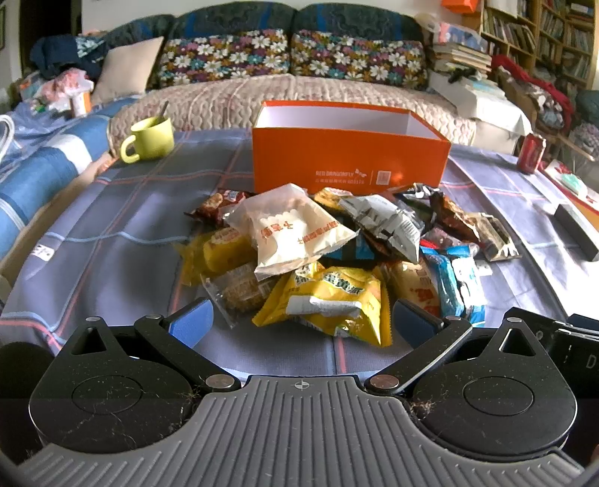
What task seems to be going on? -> Probably packing snack packets into a box
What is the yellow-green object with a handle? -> It is a mug with a utensil sticking out of it.
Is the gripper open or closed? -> It is open
How far does pixel 88,143 lie from the point of view of this shot? Give it in meters. Reply in plain English. -> Seen from the camera, pixel 88,143 lies at a depth of 0.742 meters.
What's the range from the camera to the yellow packet near 330,299? Give it in meters. Reply in plain English. -> The camera sees the yellow packet near 330,299 at a depth of 0.219 meters.
how far is it pixel 88,143 to the yellow packet near 330,299
Give it in meters. Reply in plain English. -> The vector from pixel 88,143 to the yellow packet near 330,299 has a length of 1.030 meters.
